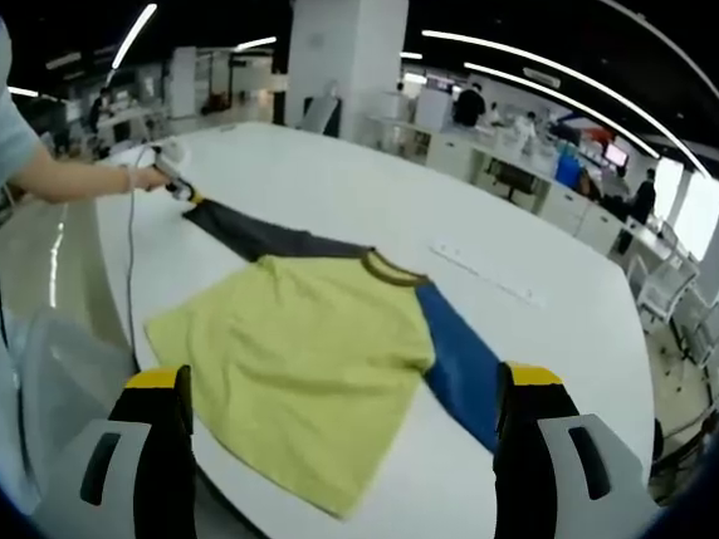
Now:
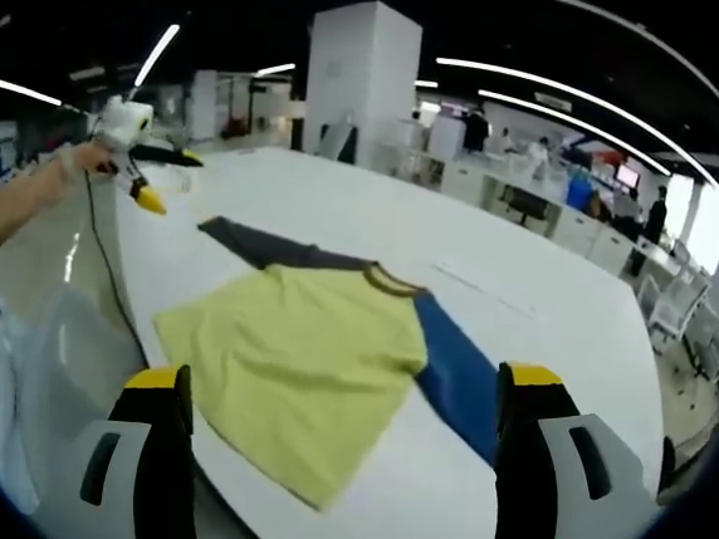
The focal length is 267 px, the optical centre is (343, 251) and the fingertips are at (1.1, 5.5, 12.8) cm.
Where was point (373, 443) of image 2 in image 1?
[387, 448]
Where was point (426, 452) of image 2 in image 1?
[439, 453]
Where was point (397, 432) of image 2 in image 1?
[410, 435]
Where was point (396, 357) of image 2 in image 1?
[405, 355]
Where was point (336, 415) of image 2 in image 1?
[345, 419]
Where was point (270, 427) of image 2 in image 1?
[279, 438]
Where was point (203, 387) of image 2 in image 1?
[203, 399]
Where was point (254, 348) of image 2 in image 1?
[253, 352]
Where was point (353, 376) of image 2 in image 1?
[360, 377]
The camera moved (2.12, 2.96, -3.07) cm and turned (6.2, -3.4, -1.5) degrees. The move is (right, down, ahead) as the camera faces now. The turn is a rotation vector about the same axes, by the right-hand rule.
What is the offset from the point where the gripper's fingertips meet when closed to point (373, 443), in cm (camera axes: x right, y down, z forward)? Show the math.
In image 1: (387, 448)
Lens distortion: too large to triangulate
Depth by eye ≈ 23.8 cm
Right of the camera ≈ 3.3 cm
Down from the camera ≈ 21.3 cm
From the fingertips = (right, down, depth) − fingertips = (3.3, 21.3, 23.8) − (1.1, 5.5, 12.8) = (2.2, 15.8, 11.0) cm
Would the fingertips close on that exact spot? no
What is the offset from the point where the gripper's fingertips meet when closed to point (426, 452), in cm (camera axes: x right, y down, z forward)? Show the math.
In image 1: (439, 453)
Lens distortion: too large to triangulate
Depth by eye ≈ 22.8 cm
Right of the camera ≈ 9.4 cm
Down from the camera ≈ 22.9 cm
From the fingertips = (right, down, depth) − fingertips = (9.4, 22.9, 22.8) − (1.1, 5.5, 12.8) = (8.3, 17.4, 10.0) cm
Would the fingertips close on that exact spot? no
